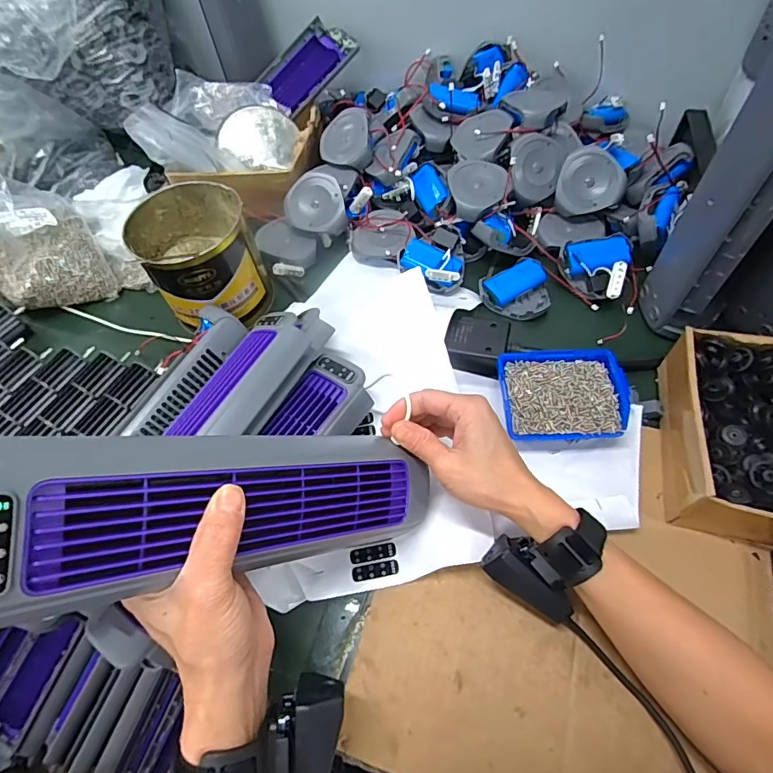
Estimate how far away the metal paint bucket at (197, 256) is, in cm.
54.6
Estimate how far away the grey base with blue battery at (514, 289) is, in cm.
55.9
